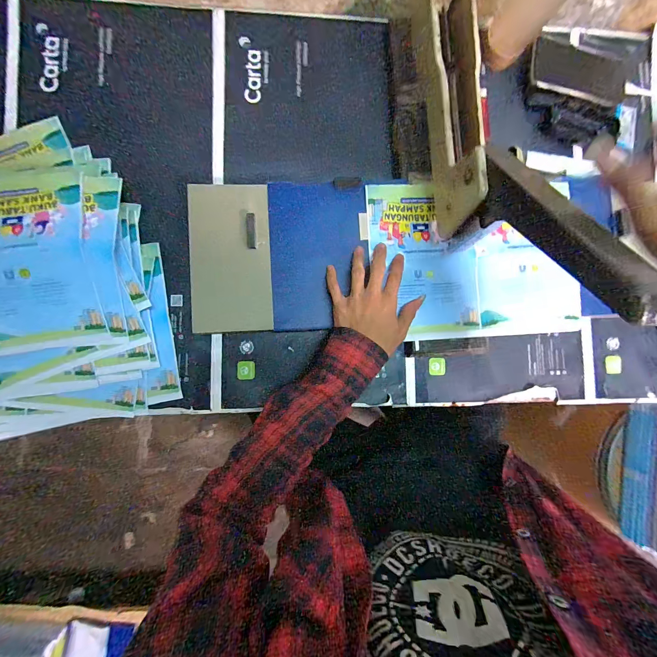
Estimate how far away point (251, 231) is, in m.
0.391
